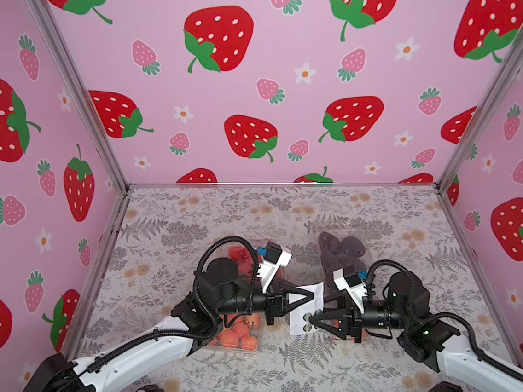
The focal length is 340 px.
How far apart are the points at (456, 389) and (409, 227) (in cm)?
56.3
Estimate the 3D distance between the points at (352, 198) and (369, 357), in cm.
54.9
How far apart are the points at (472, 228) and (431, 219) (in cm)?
12.7
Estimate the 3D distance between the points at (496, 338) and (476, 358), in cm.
44.9
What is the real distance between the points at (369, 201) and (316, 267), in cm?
35.0
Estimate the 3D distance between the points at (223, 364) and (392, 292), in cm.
46.6
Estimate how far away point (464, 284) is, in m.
0.992
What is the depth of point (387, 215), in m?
1.158
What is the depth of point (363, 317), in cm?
66.5
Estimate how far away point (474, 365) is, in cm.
53.3
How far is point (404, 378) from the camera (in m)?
0.822
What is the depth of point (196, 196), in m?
1.213
